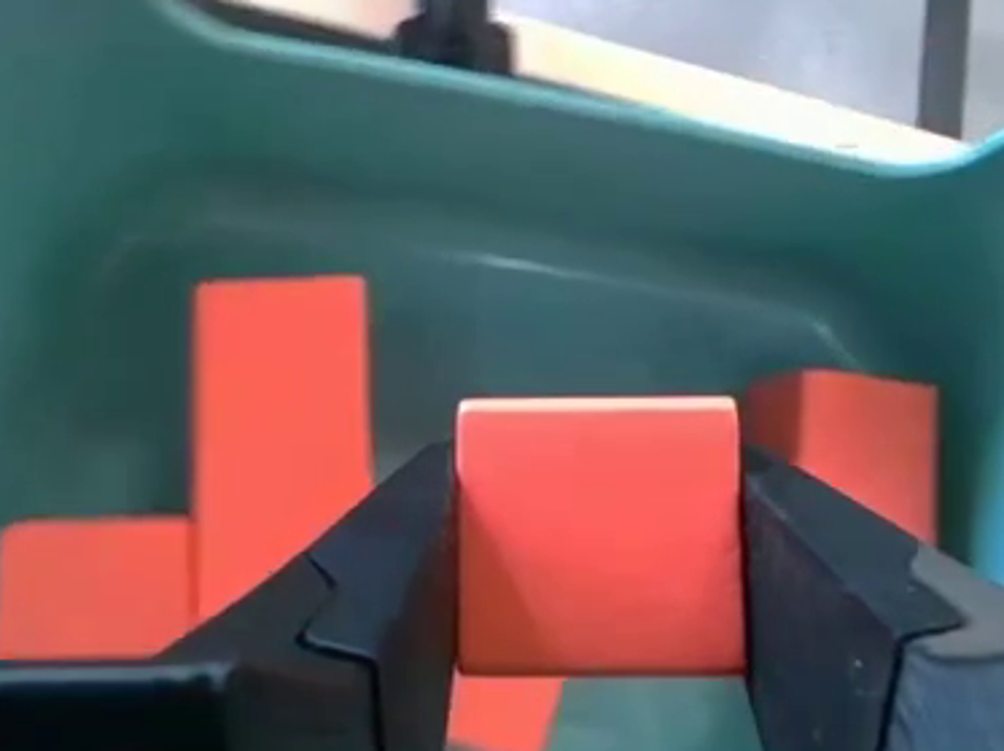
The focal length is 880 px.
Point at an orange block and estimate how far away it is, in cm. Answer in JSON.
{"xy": [598, 477], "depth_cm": 9.3}
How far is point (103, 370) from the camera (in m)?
0.176
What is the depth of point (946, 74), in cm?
131.3
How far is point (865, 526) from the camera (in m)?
0.081
